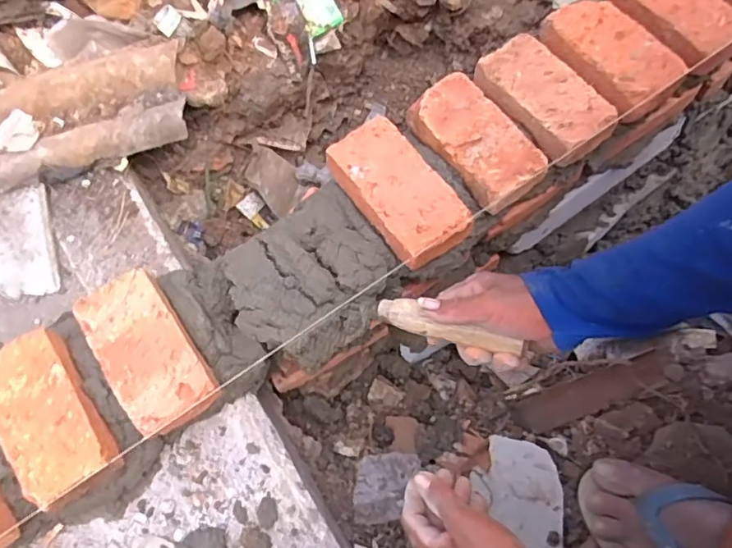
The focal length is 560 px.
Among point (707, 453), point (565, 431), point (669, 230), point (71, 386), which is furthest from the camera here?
point (565, 431)

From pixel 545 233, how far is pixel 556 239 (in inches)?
0.90

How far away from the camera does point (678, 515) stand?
0.532 meters

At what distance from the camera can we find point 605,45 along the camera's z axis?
2.141 feet

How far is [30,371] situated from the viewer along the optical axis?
53.8cm

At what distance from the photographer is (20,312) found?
2.153ft

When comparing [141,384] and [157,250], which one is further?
[157,250]

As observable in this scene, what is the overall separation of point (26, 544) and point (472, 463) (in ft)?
1.545

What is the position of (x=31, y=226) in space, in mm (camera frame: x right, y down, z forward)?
(-397, -57, 667)

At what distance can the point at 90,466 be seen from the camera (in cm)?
50.5

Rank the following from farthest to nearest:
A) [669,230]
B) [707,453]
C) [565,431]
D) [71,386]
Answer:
[565,431], [707,453], [71,386], [669,230]

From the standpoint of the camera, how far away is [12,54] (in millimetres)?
709

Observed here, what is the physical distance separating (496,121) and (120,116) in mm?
454

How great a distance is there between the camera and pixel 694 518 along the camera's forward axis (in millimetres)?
524

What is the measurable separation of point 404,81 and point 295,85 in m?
0.208

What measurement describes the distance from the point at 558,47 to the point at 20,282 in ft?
2.257

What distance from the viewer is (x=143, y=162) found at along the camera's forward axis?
2.621ft

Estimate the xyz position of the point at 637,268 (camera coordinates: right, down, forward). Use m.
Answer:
(0.208, -0.004, 0.431)

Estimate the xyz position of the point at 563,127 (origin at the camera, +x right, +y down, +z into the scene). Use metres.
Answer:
(0.214, -0.159, 0.611)

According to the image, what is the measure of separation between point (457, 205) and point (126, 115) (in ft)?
1.410

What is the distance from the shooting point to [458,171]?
611 millimetres

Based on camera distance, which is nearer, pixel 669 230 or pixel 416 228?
pixel 669 230

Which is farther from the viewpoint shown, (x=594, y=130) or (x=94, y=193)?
(x=94, y=193)
